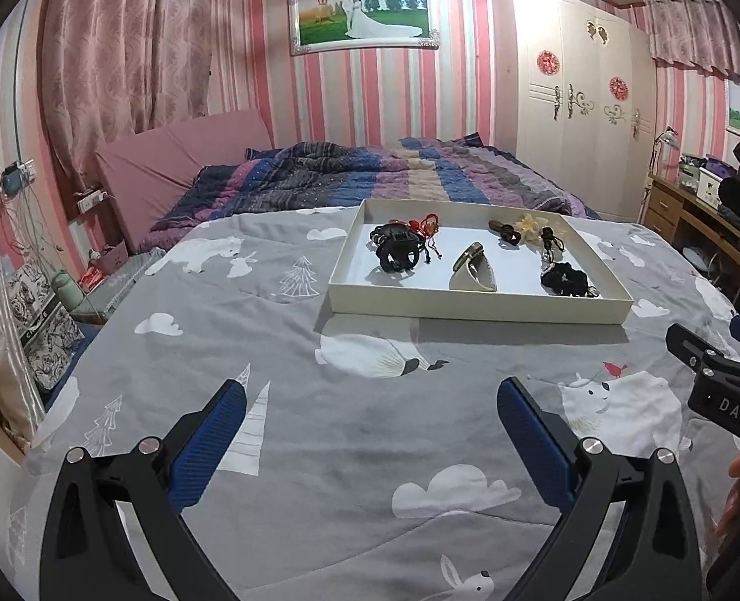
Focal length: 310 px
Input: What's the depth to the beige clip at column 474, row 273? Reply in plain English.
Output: I'd estimate 303 mm.
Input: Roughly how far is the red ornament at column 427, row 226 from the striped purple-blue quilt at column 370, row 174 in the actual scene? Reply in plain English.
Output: It's about 1253 mm.
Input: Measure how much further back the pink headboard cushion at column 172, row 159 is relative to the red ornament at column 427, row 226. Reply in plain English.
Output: 939 mm.
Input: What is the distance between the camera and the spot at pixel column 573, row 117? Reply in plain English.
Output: The depth is 1754 mm.
